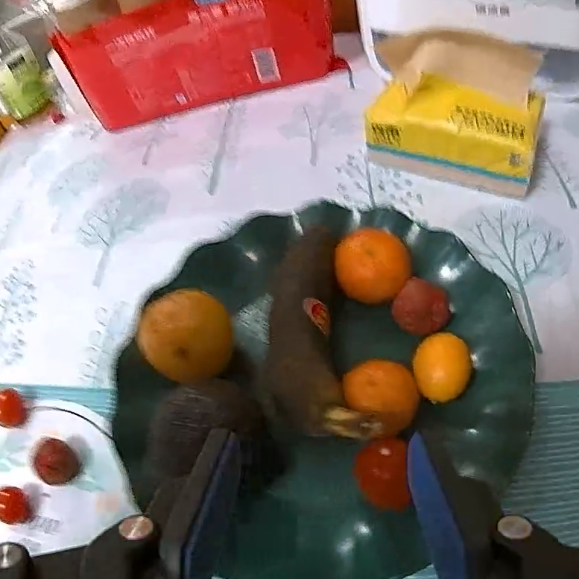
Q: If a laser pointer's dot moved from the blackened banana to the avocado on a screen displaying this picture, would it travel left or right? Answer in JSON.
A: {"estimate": "left"}
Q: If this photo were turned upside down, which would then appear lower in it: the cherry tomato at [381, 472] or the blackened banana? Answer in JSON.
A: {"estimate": "the blackened banana"}
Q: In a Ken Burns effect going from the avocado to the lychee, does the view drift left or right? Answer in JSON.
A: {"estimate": "right"}
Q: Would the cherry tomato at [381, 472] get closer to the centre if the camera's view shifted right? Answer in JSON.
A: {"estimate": "yes"}
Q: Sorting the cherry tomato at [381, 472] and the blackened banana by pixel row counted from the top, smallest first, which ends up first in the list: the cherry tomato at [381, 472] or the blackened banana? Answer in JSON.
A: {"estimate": "the blackened banana"}
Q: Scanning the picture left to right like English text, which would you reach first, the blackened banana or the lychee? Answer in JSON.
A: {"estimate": "the blackened banana"}
